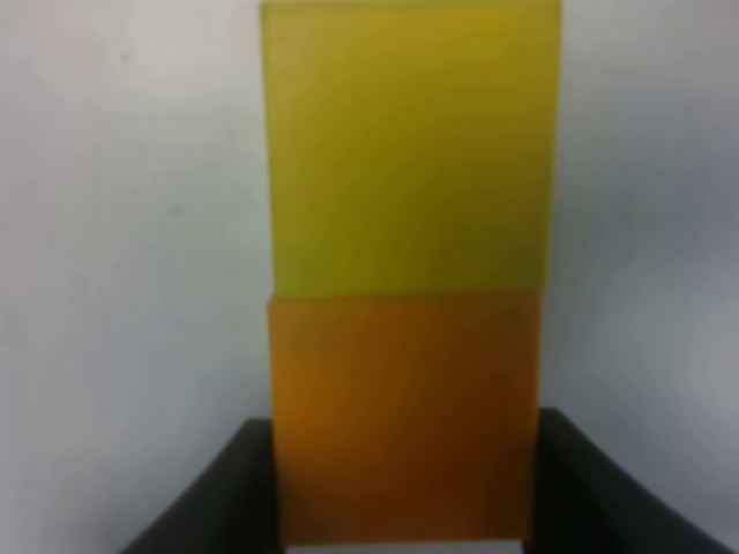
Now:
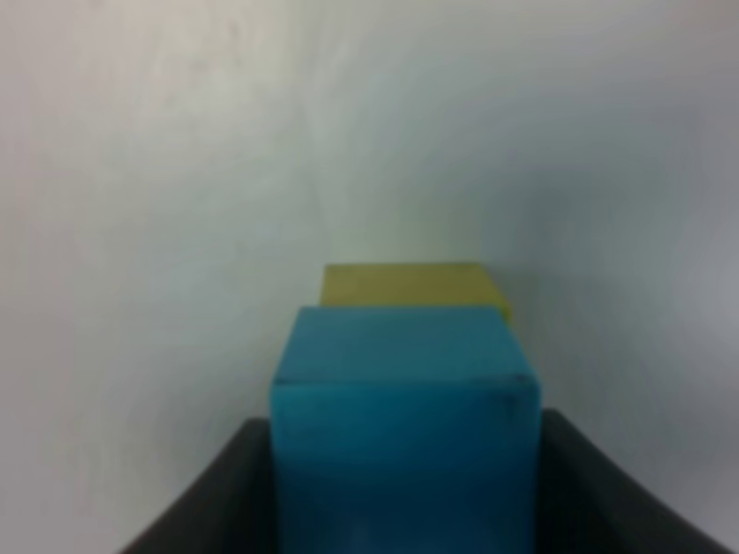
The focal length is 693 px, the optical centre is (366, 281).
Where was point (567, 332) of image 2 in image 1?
[616, 129]
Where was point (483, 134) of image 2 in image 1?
out of view
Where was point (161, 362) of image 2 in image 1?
[38, 104]
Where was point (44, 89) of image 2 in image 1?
out of view
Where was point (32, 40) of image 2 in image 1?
out of view
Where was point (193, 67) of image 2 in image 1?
out of view
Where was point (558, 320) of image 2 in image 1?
[606, 109]
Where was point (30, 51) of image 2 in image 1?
out of view
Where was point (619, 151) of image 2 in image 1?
out of view
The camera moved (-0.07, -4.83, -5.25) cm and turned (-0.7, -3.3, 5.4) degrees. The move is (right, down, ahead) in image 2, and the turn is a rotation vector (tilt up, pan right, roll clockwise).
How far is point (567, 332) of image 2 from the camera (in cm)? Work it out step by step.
In image 1: (616, 129)
Lens distortion: small
Corrected for the turn = (616, 129) rotated by (0.7, 3.3, -5.4) degrees = (647, 91)
Disparity in y = 91 - 332 = -241 px
Pixels from centre = 91 - 281 = -190 px
Depth = (focal length * move down - pixels from centre * move ahead) / disparity = (693 * (-4.83) - (-190) * (-5.25)) / (-241) = (-3347.19 - 997.5) / (-241) = -4344.69 / (-241) = 18.0 cm
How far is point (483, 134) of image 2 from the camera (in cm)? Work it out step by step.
In image 1: out of view, so can't triangulate
Depth by eye ~ 17.0 cm
